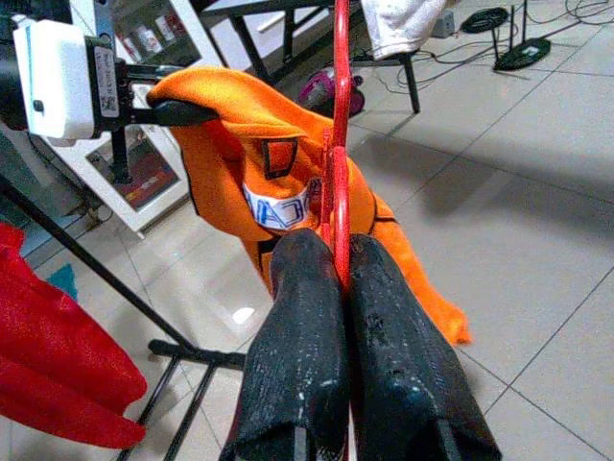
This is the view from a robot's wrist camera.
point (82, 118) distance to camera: 19.6 cm
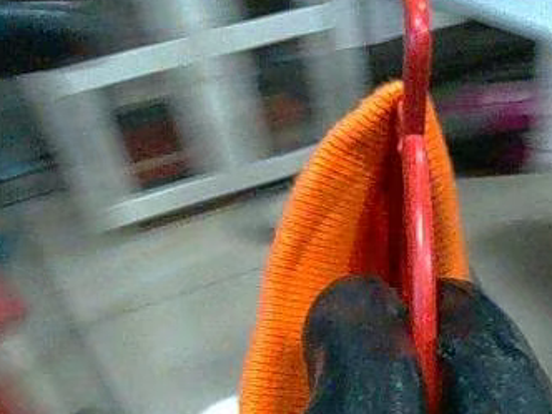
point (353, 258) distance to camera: 10.8 cm
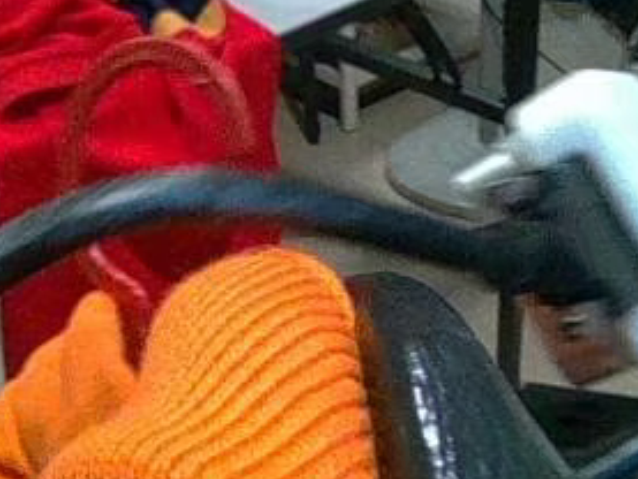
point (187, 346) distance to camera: 7.0 cm
